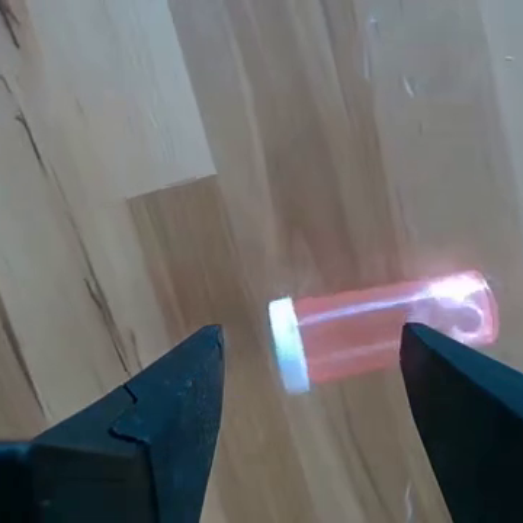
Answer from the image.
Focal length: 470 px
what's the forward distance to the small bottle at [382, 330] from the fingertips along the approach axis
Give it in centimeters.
3.1

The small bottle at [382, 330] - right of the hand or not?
Yes.

